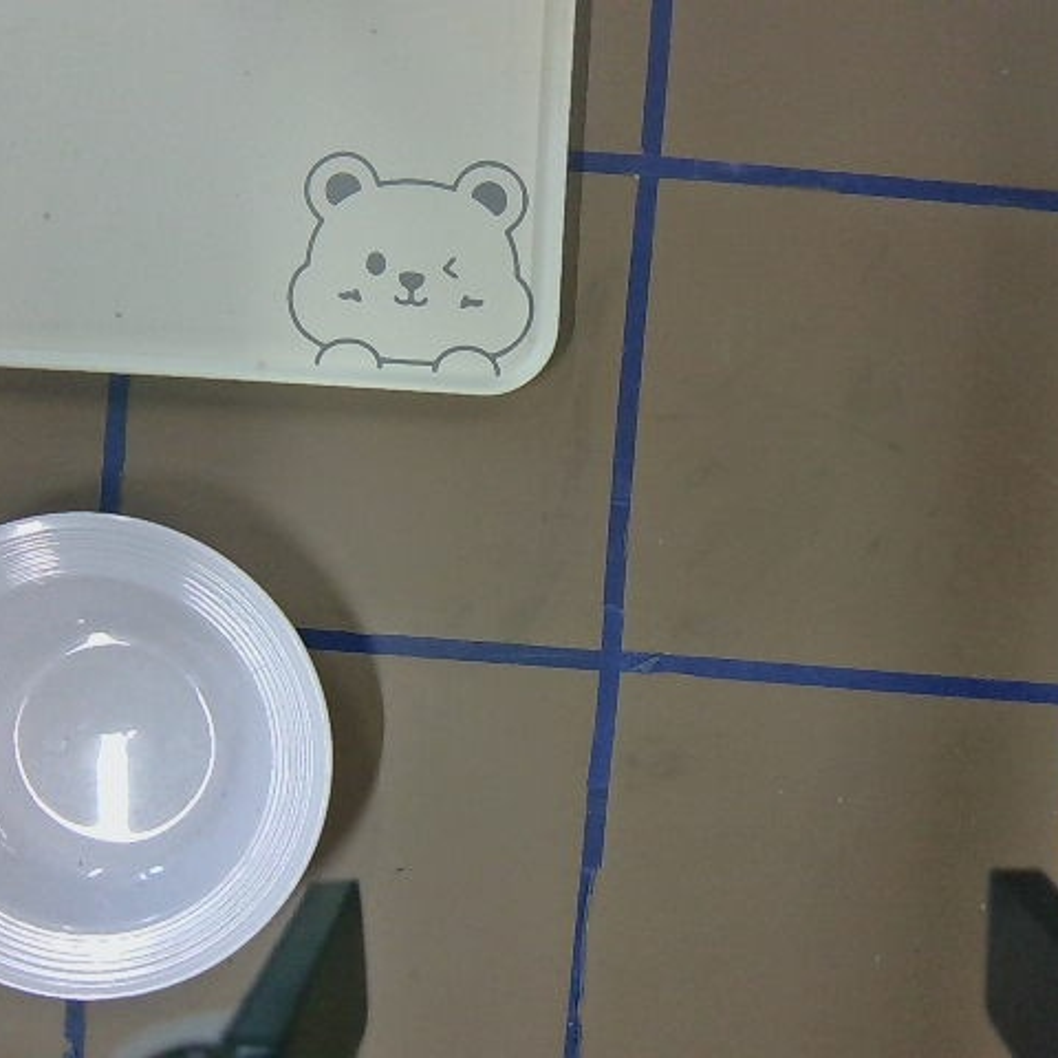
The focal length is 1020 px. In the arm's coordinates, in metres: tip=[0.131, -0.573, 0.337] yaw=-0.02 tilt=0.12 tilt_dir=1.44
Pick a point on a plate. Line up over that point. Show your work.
Plate: at (111, 750)
Going straight down, the gripper lands at: (612, 667)
Offset right in the picture ≈ -0.242 m
Offset up in the picture ≈ -0.036 m
Picture right, in the arm's axes = (cos(yaw), sin(yaw)) = (cos(-0.02), sin(-0.02)) = (1.000, -0.020)
Picture up, in the arm's axes = (-sin(yaw), cos(yaw)) = (0.020, 1.000)
Move = offset right * picture right + offset up * picture up = -0.242 * (1.000, -0.020) + (-0.036) * (0.020, 1.000) = (-0.243, -0.031) m
New position = tip + move = (0.131, -0.573) + (-0.243, -0.031) = (-0.112, -0.604) m
Length of the move = sqrt((-0.243)^2 + (-0.031)^2) = 0.245 m
Lined up before the move (within 0.02 m)? 0.245 >= 0.02, so no
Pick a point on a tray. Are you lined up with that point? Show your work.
Tray: at (272, 192)
Going straight down, the gripper lands at: (612, 667)
Offset right in the picture ≈ -0.161 m
Offset up in the picture ≈ 0.230 m
Picture right, in the arm's axes = (cos(yaw), sin(yaw)) = (cos(-0.02), sin(-0.02)) = (1.000, -0.020)
Picture up, in the arm's axes = (-sin(yaw), cos(yaw)) = (0.020, 1.000)
Move = offset right * picture right + offset up * picture up = -0.161 * (1.000, -0.020) + 0.230 * (0.020, 1.000) = (-0.156, 0.233) m
New position = tip + move = (0.131, -0.573) + (-0.156, 0.233) = (-0.025, -0.340) m
Length of the move = sqrt((-0.156)^2 + 0.233^2) = 0.280 m
Lined up (within 0.02 m)? 0.280 >= 0.02, so no
